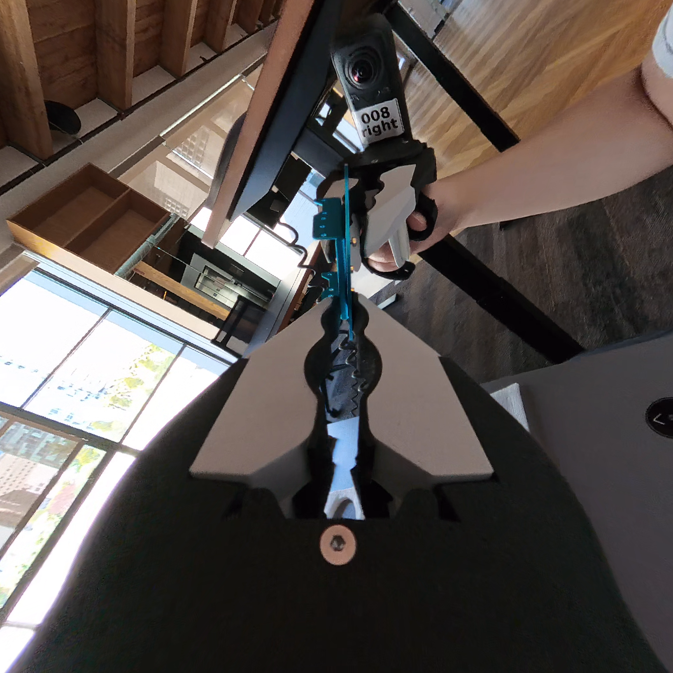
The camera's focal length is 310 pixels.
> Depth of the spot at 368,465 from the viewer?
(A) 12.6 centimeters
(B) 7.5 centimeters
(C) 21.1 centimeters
B
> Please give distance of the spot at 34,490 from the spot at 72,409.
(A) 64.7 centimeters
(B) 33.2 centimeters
A
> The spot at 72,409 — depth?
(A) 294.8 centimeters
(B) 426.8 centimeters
A
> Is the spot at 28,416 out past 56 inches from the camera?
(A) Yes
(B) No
A
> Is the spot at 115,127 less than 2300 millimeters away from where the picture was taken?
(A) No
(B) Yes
A
